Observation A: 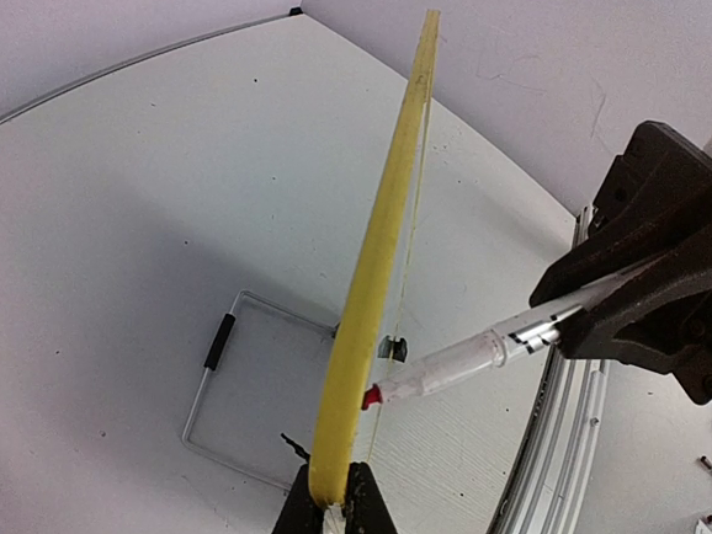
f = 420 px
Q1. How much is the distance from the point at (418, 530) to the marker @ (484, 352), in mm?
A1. About 323 mm apart.

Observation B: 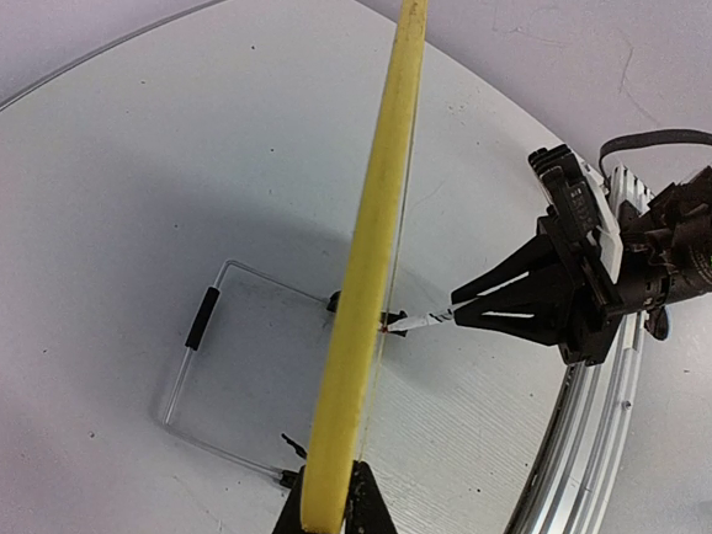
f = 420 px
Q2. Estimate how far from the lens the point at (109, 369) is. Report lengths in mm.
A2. Depth: 281 mm.

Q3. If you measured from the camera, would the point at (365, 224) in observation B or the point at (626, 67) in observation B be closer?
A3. The point at (365, 224) in observation B, I think.

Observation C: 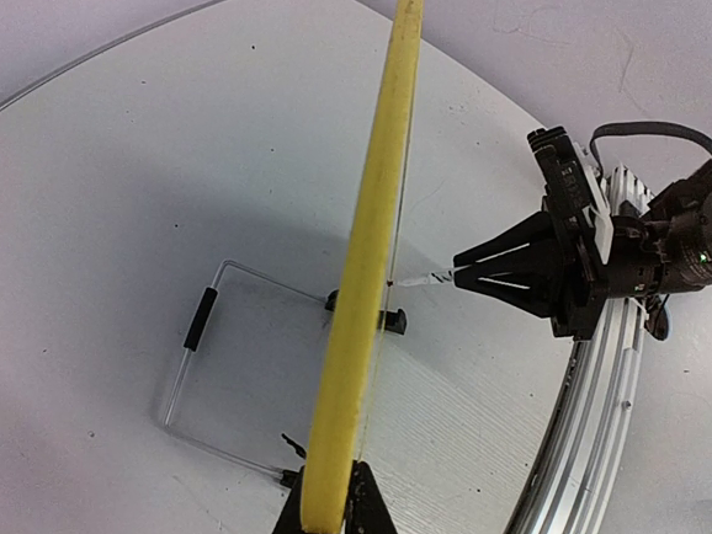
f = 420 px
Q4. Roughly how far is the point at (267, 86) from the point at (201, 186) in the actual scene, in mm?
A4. Roughly 183 mm.

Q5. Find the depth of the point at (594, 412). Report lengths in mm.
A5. The camera is 398 mm from the point at (594, 412).

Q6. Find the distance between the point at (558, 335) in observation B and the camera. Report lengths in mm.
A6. Close to 266 mm.

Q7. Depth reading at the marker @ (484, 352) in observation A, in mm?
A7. The camera is 88 mm from the marker @ (484, 352) in observation A.

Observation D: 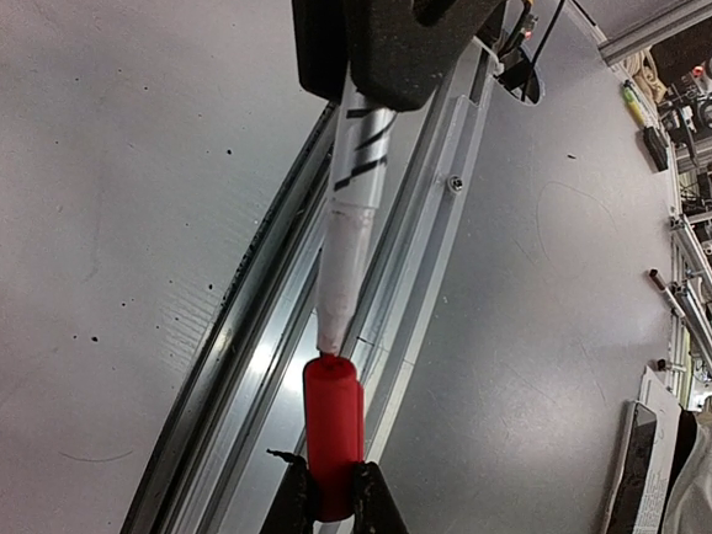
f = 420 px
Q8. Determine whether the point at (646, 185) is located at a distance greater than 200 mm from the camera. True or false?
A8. true

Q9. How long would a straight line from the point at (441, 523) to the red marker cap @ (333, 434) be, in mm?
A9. ~202 mm

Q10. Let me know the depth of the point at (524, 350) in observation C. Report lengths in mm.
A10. 419 mm or so.

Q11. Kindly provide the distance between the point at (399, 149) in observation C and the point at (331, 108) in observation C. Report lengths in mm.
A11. 476 mm or so.

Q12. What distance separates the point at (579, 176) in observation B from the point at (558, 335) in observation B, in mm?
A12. That's roughly 117 mm.

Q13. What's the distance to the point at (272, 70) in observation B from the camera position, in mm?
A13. Estimated at 506 mm.

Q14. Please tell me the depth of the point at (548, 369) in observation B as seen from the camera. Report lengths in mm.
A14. About 417 mm from the camera.

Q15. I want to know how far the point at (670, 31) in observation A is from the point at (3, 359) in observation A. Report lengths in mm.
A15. Looks like 985 mm.

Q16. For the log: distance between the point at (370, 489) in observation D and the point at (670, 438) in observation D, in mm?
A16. About 590 mm apart.

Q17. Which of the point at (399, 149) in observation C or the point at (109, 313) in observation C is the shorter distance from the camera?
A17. The point at (399, 149) in observation C sits closer.

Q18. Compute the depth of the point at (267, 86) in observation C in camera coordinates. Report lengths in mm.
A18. Roughly 487 mm.

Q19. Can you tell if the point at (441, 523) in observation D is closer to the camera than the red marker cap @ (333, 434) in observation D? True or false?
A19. false

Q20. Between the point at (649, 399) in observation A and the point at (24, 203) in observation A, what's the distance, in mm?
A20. Roughly 890 mm.

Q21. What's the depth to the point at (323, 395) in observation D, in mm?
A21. I'd say 80 mm.

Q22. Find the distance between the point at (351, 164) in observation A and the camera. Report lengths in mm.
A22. It's roughly 556 mm from the lens.

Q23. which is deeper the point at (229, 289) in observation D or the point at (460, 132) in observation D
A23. My answer is the point at (460, 132) in observation D.

